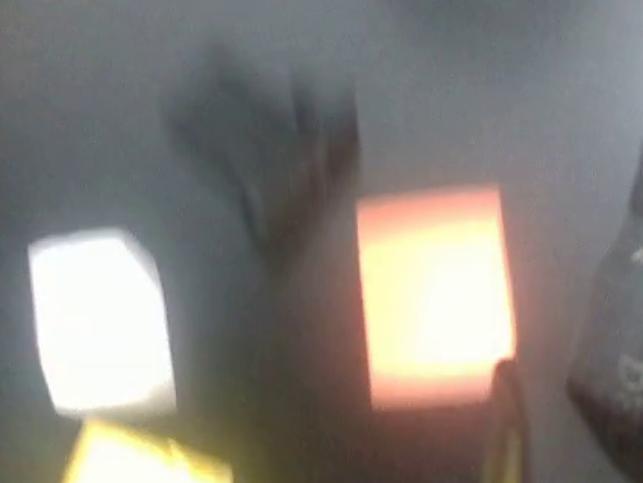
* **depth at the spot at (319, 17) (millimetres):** 516
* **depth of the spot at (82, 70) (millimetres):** 485
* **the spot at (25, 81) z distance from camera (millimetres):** 478
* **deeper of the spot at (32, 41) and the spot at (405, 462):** spot at (32, 41)
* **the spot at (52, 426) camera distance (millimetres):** 363
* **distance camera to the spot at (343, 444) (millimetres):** 369
